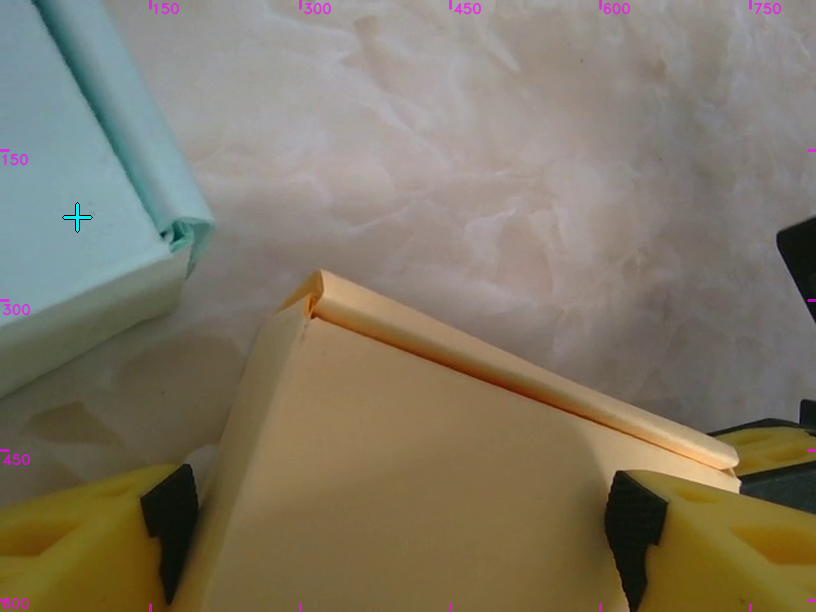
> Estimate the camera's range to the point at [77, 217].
6.1 centimetres
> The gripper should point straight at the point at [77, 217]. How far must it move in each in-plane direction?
4.0 centimetres left, 5.5 centimetres up
